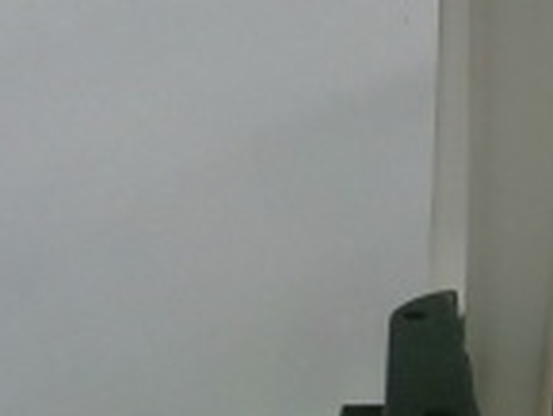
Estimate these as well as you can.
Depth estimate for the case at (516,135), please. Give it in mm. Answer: 71 mm
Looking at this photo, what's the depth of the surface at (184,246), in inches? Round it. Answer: 9 in
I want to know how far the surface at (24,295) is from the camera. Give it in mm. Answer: 230 mm
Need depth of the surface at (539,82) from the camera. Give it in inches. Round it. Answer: 3 in
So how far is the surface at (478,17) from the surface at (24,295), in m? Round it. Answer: 0.19 m
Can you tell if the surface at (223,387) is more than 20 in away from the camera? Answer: no
